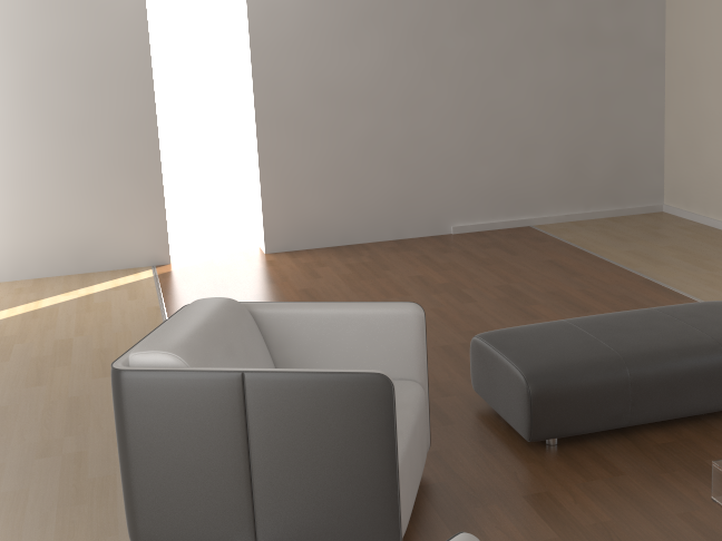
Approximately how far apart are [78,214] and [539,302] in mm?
3377

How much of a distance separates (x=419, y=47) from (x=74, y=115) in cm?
258

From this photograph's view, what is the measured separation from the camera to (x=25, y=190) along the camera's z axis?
699 centimetres

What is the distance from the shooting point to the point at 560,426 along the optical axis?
3.82 metres

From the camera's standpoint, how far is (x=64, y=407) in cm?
463

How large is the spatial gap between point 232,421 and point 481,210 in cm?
510

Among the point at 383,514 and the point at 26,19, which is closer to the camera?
the point at 383,514

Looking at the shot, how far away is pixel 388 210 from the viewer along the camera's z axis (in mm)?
7682

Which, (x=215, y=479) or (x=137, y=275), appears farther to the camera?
(x=137, y=275)

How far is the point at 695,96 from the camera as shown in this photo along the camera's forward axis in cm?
762

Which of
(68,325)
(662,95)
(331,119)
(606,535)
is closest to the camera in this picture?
(606,535)

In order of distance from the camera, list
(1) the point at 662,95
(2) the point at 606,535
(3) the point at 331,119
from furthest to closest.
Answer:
1. (1) the point at 662,95
2. (3) the point at 331,119
3. (2) the point at 606,535

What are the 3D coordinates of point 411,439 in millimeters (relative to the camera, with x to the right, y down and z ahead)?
(167, 553, 3269)

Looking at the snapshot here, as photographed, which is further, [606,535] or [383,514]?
[606,535]

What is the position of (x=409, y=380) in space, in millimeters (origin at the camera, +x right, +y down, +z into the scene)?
(180, 405, 3670)

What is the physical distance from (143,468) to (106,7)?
179 inches

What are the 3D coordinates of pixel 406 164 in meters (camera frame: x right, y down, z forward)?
(0.35, -0.83, 7.63)

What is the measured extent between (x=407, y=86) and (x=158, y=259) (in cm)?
228

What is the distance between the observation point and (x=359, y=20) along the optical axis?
729 centimetres

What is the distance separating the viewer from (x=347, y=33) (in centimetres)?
729

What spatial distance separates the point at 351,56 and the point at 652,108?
2.59 metres

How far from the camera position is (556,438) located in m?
3.85

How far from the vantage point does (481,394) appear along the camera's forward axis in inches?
168
